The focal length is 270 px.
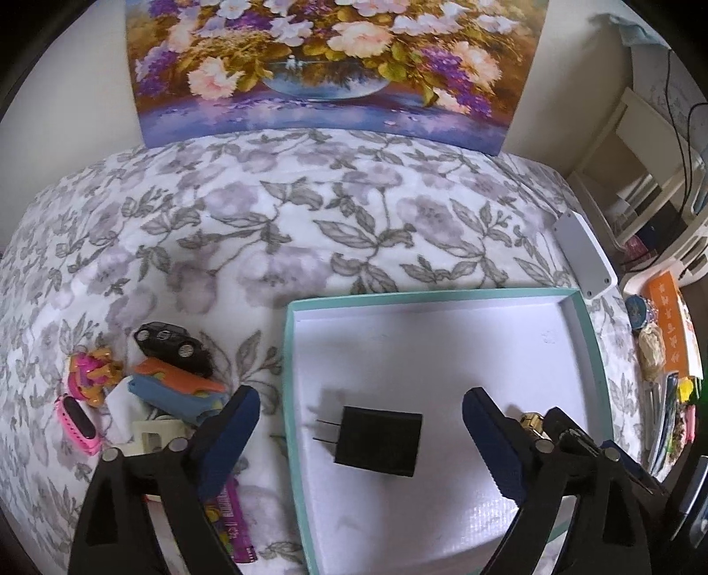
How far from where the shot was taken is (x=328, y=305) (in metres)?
0.191

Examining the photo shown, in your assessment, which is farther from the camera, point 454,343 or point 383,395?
point 454,343

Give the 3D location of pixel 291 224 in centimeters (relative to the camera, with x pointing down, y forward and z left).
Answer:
(-8.3, 24.5, 6.4)

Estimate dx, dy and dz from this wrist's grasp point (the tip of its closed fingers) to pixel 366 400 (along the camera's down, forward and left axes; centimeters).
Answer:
(3.0, 5.8, -0.6)

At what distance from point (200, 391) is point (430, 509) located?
18.5cm

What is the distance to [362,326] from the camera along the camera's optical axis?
21.1cm

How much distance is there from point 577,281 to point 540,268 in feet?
0.245

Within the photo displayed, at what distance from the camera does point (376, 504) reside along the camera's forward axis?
0.158 m

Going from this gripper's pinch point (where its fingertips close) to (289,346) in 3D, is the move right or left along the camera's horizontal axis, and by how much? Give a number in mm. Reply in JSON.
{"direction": "left", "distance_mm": 45}

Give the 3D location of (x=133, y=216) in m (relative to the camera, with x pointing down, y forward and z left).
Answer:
(-0.118, 0.236, 0.279)

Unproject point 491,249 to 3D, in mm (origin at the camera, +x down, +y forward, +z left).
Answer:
(-67, 265, -144)

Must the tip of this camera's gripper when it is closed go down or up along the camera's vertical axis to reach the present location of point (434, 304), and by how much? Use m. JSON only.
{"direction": "up", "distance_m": 0.040}

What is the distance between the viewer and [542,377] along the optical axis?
0.210 meters

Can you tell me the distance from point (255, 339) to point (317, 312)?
5.4 cm

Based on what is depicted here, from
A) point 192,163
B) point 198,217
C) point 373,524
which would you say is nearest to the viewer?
point 373,524

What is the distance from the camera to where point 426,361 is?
0.205 m

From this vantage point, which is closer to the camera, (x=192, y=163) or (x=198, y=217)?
(x=198, y=217)

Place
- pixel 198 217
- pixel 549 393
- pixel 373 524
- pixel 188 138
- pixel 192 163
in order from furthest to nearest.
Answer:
pixel 188 138 → pixel 192 163 → pixel 198 217 → pixel 549 393 → pixel 373 524

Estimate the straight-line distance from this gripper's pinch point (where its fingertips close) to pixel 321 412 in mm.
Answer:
68

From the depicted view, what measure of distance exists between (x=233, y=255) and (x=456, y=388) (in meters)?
0.222

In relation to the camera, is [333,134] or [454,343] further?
[333,134]

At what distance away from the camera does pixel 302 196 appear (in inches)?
10.15

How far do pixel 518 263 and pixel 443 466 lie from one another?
0.224 meters

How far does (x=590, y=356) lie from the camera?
208 mm

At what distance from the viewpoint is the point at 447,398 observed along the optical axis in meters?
0.195

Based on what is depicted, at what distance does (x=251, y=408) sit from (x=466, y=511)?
184 millimetres

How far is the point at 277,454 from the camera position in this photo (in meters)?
0.168
